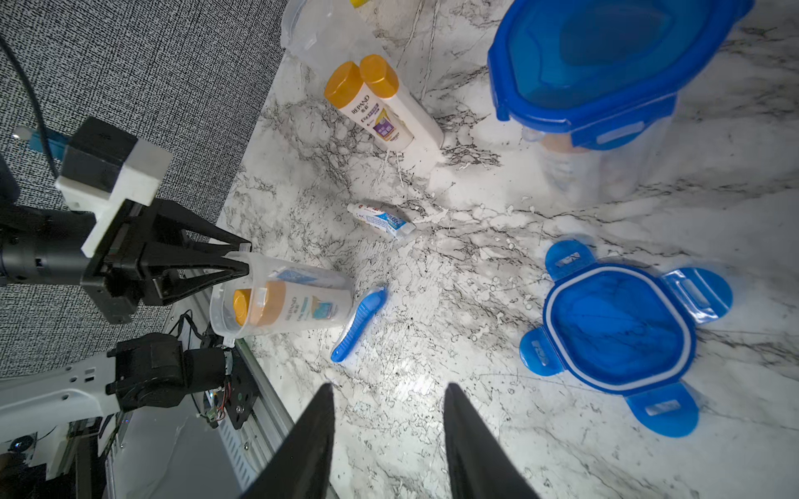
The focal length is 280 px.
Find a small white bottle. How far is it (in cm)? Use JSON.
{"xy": [348, 92], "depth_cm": 26.8}
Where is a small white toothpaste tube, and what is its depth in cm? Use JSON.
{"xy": [400, 229], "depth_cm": 32.0}
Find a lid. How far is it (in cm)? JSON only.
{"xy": [584, 59], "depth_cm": 12.7}
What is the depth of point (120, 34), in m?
0.485
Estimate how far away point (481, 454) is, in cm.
6.4
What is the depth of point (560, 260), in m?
0.229
